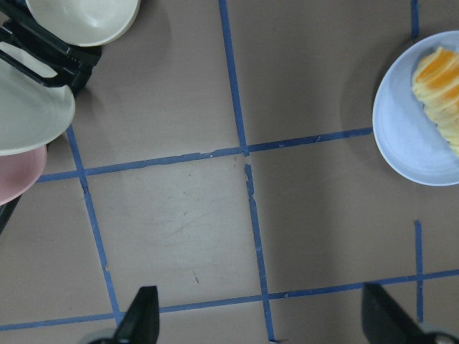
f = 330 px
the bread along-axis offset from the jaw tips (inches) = 10.2
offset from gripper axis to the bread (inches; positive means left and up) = (-9.3, 5.8)
